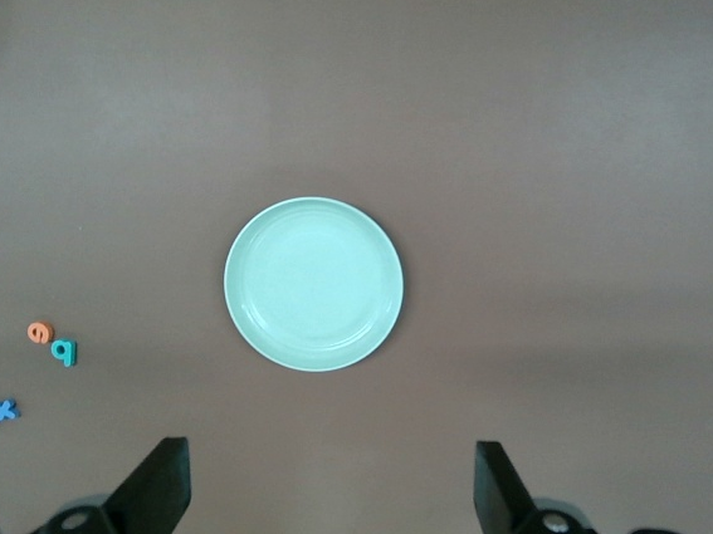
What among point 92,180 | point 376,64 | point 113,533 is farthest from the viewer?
point 92,180

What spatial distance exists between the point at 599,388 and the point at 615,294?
115 millimetres

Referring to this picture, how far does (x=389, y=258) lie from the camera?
21.00 inches

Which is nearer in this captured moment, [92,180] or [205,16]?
[205,16]

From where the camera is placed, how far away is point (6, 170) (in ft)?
1.850

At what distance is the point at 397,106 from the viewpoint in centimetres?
52.5

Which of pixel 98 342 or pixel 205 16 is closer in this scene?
pixel 205 16

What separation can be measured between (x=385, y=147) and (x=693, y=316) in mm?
401

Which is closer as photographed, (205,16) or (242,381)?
(205,16)

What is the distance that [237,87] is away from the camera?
0.532 meters

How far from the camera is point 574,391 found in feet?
1.857

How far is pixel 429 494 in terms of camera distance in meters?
0.601

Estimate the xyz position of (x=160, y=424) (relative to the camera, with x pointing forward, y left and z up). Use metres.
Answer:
(0.609, 0.245, -0.197)

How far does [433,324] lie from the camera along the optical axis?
0.563 meters

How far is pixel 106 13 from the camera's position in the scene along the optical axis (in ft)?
1.729

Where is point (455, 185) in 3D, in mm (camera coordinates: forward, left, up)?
(535, -110, 90)

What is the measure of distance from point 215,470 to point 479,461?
1.823 feet

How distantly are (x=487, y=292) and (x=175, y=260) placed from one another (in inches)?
14.26

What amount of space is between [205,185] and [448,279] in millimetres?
294

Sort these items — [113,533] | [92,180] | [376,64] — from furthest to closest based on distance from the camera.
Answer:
[92,180] → [376,64] → [113,533]

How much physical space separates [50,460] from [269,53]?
57.4 centimetres

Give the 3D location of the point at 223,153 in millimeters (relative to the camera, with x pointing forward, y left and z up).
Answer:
(545, 148, 126)

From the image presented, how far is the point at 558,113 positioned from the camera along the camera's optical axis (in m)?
0.516
